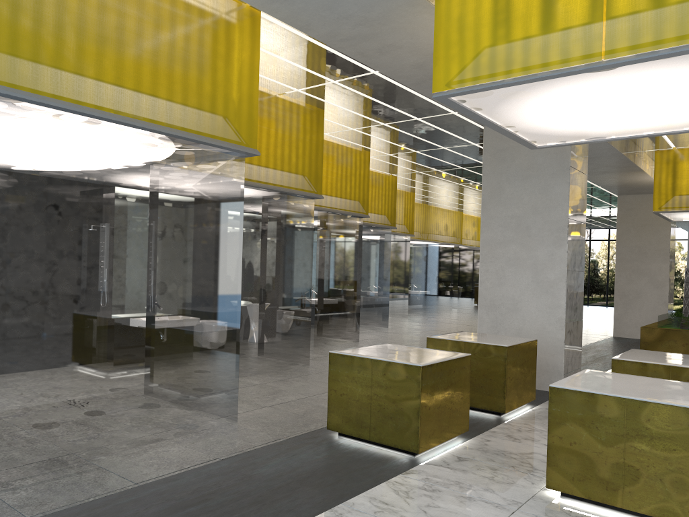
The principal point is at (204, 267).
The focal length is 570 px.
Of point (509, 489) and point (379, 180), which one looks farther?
point (379, 180)

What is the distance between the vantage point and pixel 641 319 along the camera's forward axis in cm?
2126

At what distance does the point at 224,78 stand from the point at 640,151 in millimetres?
14561

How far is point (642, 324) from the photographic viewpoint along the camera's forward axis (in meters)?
21.2

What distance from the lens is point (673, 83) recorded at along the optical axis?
5.53 m

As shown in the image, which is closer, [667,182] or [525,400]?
[525,400]

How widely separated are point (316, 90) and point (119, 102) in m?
6.40

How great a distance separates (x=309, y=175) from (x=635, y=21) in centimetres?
809

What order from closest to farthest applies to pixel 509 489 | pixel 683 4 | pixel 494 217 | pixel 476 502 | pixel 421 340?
pixel 683 4 < pixel 476 502 < pixel 509 489 < pixel 494 217 < pixel 421 340

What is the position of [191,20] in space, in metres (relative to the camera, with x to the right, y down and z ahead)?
(-0.16, -3.14, 7.32)

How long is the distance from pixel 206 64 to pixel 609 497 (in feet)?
21.3

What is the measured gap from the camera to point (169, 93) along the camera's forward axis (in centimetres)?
710

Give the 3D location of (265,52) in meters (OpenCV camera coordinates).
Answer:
(1.04, -3.66, 9.78)

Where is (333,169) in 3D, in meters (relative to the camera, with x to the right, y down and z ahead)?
(3.67, -2.77, 16.37)

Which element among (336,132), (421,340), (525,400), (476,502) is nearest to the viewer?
(476,502)

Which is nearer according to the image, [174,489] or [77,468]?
[174,489]

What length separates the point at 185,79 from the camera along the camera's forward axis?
7.27 metres

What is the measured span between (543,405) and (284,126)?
716cm

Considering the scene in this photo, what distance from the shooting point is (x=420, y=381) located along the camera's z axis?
268 inches

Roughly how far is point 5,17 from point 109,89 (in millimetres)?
1301

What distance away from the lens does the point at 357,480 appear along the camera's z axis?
20.2 feet

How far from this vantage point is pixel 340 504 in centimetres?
552

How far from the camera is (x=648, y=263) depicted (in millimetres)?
21136
